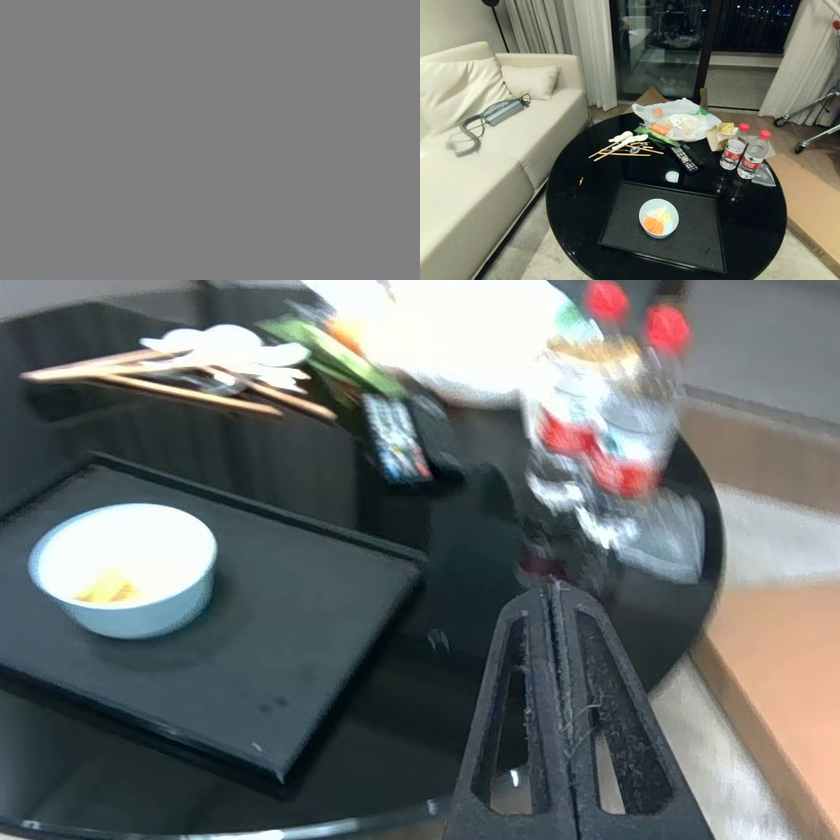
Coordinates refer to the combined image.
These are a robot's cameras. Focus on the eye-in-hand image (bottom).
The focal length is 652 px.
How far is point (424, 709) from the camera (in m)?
0.488
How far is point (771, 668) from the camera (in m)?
1.130
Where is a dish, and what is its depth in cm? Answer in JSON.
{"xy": [123, 568], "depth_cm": 51.3}
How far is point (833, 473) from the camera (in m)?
1.777
